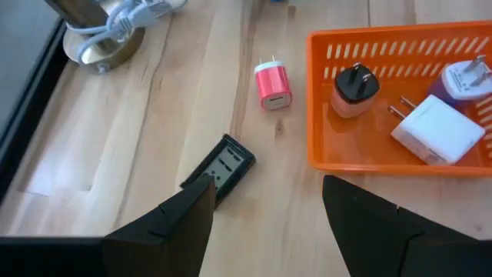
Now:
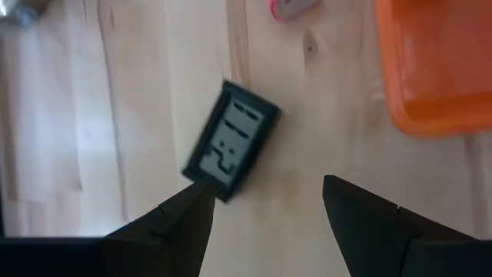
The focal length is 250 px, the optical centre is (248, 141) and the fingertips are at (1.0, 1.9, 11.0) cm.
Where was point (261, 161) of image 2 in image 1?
[236, 189]
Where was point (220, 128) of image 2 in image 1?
[214, 162]
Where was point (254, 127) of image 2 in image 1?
[236, 165]
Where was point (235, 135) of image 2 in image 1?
[223, 168]
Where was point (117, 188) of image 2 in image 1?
[121, 194]
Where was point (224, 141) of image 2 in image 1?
[215, 171]
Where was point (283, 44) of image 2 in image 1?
[264, 123]
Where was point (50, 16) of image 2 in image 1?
[116, 73]
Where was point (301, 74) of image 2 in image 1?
[272, 142]
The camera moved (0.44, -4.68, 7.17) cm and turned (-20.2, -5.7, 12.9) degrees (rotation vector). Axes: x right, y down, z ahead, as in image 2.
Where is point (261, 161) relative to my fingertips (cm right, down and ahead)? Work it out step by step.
Same point in image 1: (236, 189)
Lens distortion: small
Corrected for the turn = (236, 189) rotated by (20.2, 5.7, -12.9) degrees = (262, 99)
Shift in y = 99 - 161 = -62 px
Pixels from centre = 99 - 141 = -42 px
Depth = (focal length * move down - pixels from centre * move ahead) / shift = (250 * (-4.68) - (-42) * 7.17) / (-62) = (-1170 - (-301.14)) / (-62) = -868.86 / (-62) = 14.0 cm
Right of the camera = (x - centre x) * depth / focal length = (261 - 248) * 14.0 / 250 = 0.7 cm
Down from the camera = (y - centre y) * depth / focal length = (161 - 141) * 14.0 / 250 = 1.1 cm
From the fingertips = (right, down, depth) - fingertips = (0.7, 1.1, 14.0) - (1.0, 1.9, 11.0) = (-0.3, -0.8, 3.0) cm
Between the fingers? no
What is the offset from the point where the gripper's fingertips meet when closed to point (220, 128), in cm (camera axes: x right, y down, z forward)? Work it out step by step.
Same point in image 1: (214, 162)
Lens distortion: small
Corrected for the turn = (214, 162) rotated by (20.2, 5.7, -12.9) degrees = (234, 78)
Shift in y = 78 - 128 = -50 px
Pixels from centre = 78 - 141 = -63 px
Depth = (focal length * move down - pixels from centre * move ahead) / shift = (250 * (-4.68) - (-63) * 7.17) / (-50) = (-1170 - (-451.71)) / (-50) = -718.29 / (-50) = 14.4 cm
Right of the camera = (x - centre x) * depth / focal length = (220 - 248) * 14.4 / 250 = -1.6 cm
Down from the camera = (y - centre y) * depth / focal length = (128 - 141) * 14.4 / 250 = -0.7 cm
From the fingertips = (right, down, depth) - fingertips = (-1.6, -0.7, 14.4) - (1.0, 1.9, 11.0) = (-2.6, -2.6, 3.4) cm
Between the fingers? no
